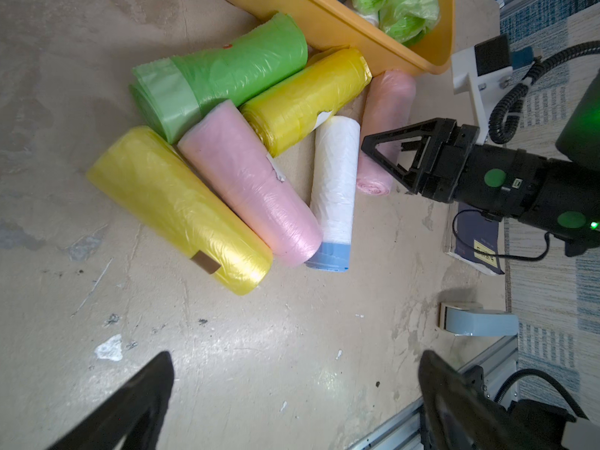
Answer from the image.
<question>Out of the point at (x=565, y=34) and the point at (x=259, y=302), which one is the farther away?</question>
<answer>point at (x=565, y=34)</answer>
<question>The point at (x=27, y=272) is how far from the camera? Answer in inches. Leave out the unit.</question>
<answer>6.0</answer>
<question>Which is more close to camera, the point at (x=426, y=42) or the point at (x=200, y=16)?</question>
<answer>point at (x=200, y=16)</answer>
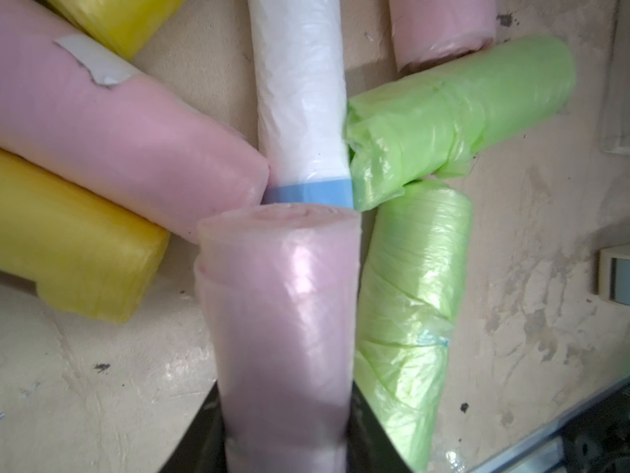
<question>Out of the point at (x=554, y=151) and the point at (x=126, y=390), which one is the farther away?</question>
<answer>point at (x=554, y=151)</answer>
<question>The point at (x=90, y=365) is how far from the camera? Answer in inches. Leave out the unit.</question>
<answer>4.9</answer>
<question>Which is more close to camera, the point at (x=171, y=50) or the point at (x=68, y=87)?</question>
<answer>point at (x=68, y=87)</answer>
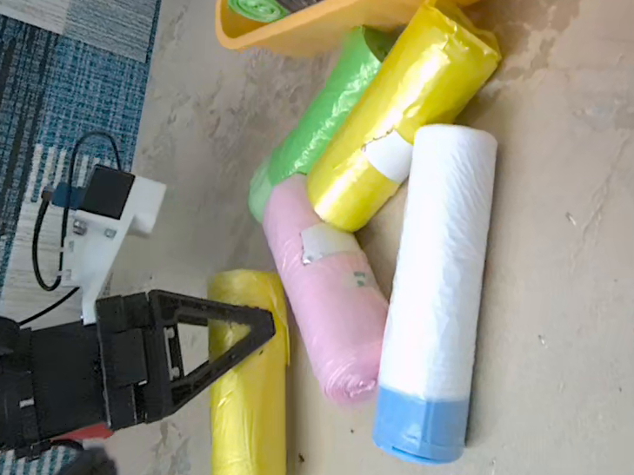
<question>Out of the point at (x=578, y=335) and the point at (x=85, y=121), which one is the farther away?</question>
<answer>point at (x=85, y=121)</answer>
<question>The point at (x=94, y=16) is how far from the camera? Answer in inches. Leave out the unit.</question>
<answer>32.9</answer>
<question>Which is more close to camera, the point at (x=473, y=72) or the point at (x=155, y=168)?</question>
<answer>point at (x=473, y=72)</answer>
